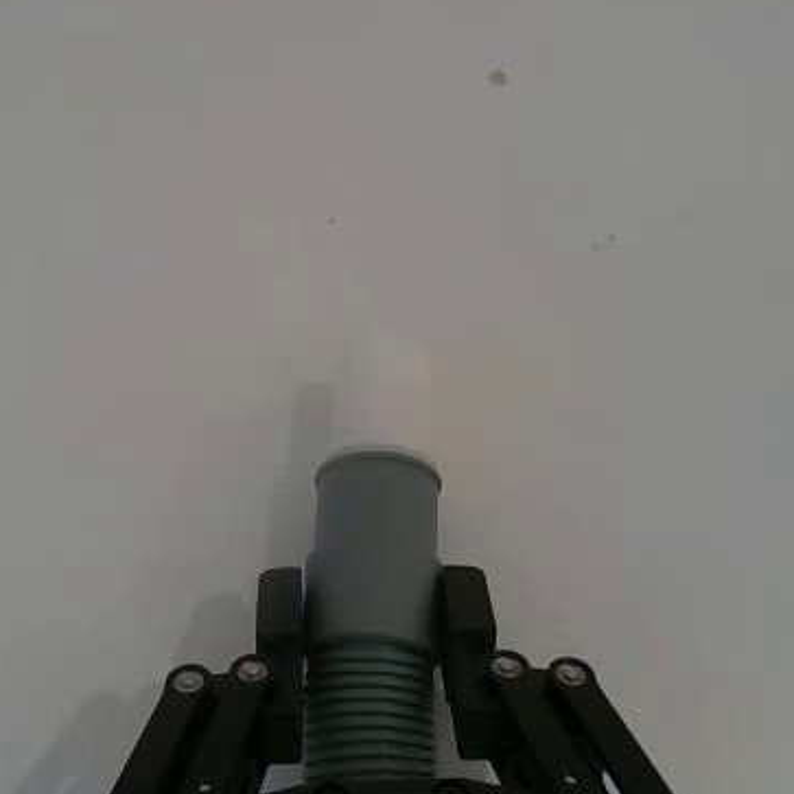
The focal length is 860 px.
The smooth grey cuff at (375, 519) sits 0.17 m from the camera.
